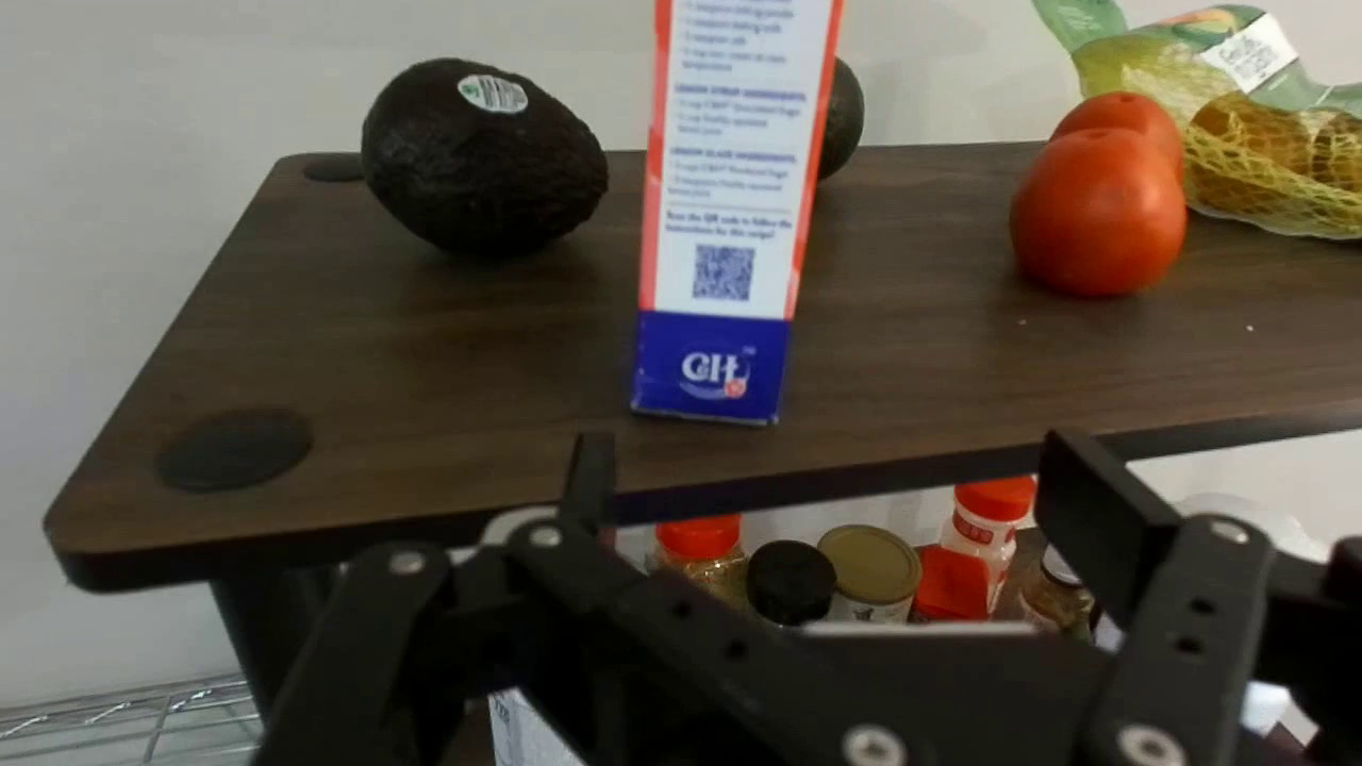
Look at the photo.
How much jaw opening does the avocado require?
A) 41 mm
B) 81 mm
Answer:
B
What is the true 3D distance from the top shelf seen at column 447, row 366 to the avocado seen at column 480, row 166?
A) 116 mm
B) 75 mm
Answer:
B
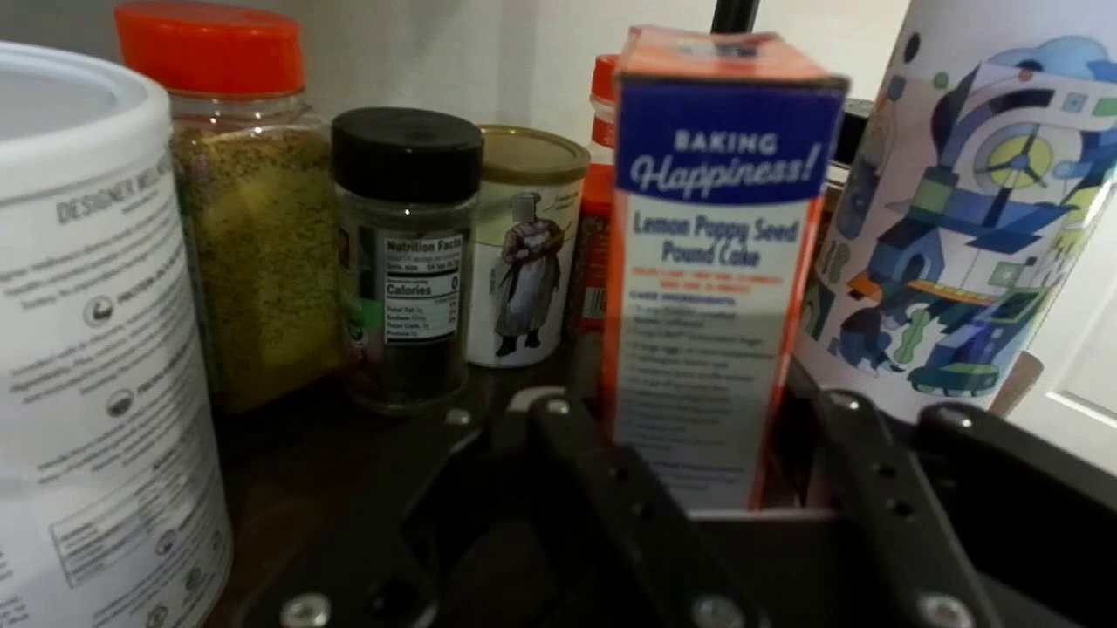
How much jaw opening does the black-capped jar seen at column 406, row 262 require?
A) 100 mm
B) 390 mm
C) 197 mm
D) 50 mm
Answer:
D
What is the true 3D distance from the black-capped jar seen at column 406, row 262 to the red-capped jar seen at column 254, row 219?
A) 54 mm
B) 114 mm
C) 12 mm
D) 25 mm
Answer:
A
